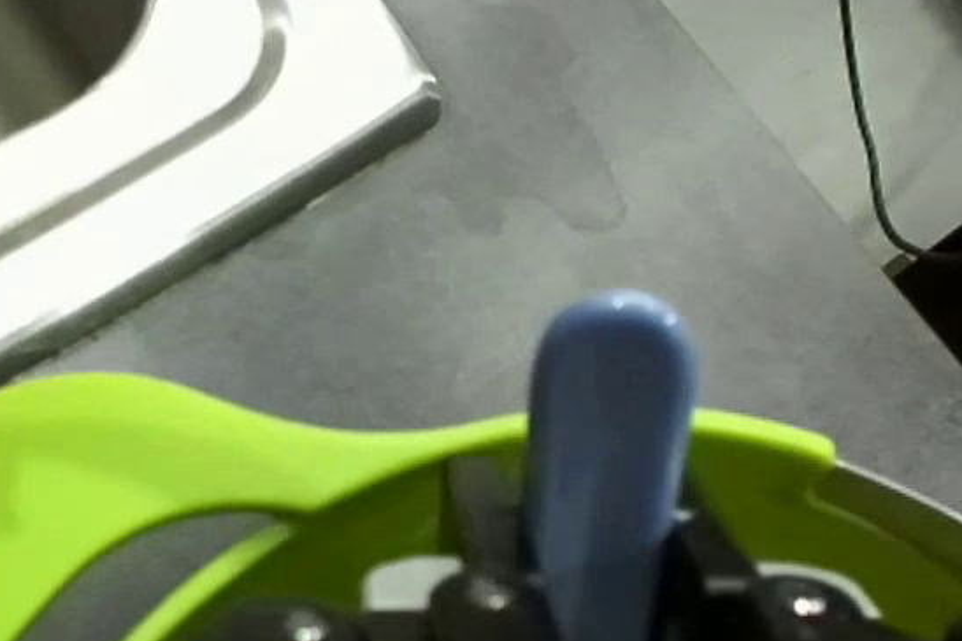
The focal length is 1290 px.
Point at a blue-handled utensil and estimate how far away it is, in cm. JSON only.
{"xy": [613, 459], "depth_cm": 14.7}
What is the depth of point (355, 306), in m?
0.270
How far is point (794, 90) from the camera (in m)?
1.430
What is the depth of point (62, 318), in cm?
25.5
